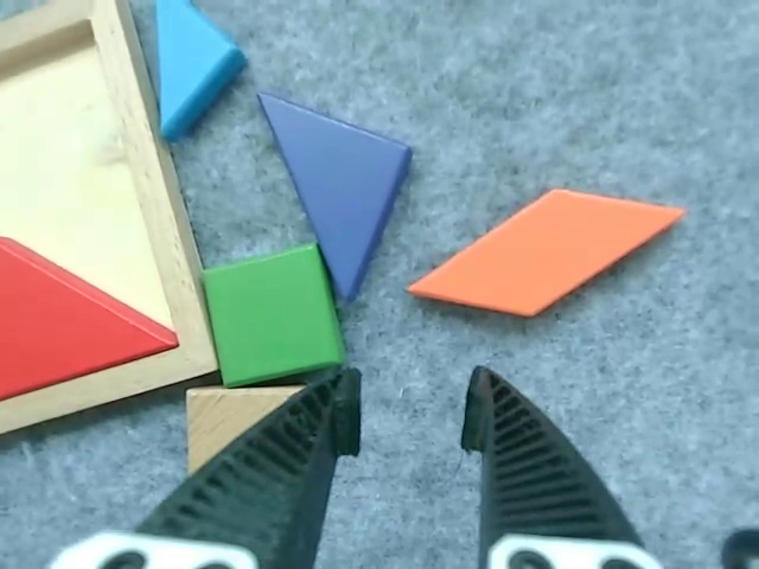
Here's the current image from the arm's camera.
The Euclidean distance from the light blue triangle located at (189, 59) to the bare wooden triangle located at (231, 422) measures 10.8 centimetres.
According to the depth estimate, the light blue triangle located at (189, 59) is 16.0 centimetres from the camera.
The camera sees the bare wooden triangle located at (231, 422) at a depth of 15.7 centimetres.
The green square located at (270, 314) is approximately 3.7 centimetres in width.
